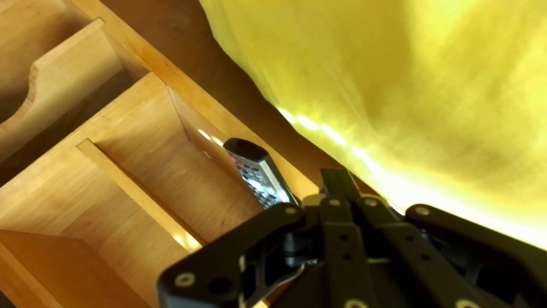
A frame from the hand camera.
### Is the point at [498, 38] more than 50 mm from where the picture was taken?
yes

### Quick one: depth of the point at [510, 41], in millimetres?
101 mm

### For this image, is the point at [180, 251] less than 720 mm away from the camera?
yes

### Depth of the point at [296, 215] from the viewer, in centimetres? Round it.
12 cm

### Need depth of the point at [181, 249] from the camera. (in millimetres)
357 mm

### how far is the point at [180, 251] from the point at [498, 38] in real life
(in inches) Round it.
14 in

